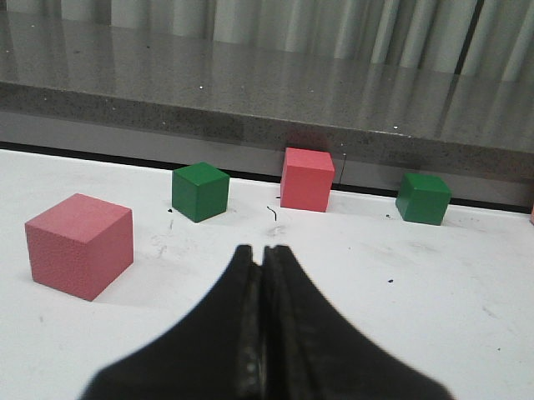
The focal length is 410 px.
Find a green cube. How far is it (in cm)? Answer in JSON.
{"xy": [198, 183], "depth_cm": 44.9}
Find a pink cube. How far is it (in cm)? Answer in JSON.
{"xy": [80, 241], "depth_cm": 31.6}
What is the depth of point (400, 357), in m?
0.328
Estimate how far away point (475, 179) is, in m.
0.580
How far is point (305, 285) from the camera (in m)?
0.091
